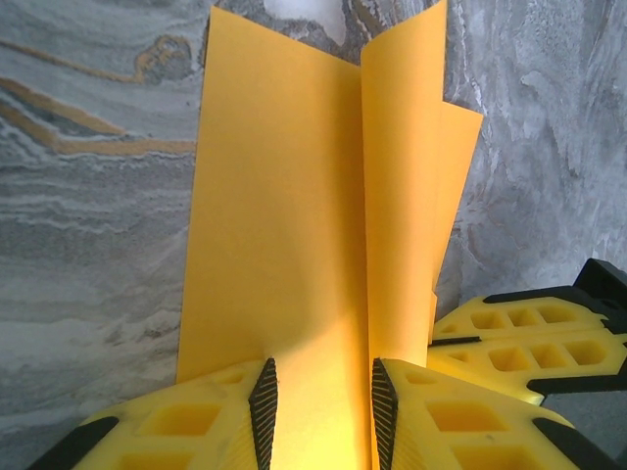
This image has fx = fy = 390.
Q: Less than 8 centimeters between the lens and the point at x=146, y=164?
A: yes
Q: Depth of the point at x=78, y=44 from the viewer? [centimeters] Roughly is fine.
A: 5
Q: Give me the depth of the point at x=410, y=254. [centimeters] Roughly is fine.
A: 9
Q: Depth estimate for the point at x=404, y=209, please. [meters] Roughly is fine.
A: 0.09
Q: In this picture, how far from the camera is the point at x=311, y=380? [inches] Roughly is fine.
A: 4
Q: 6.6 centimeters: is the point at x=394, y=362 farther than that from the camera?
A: yes
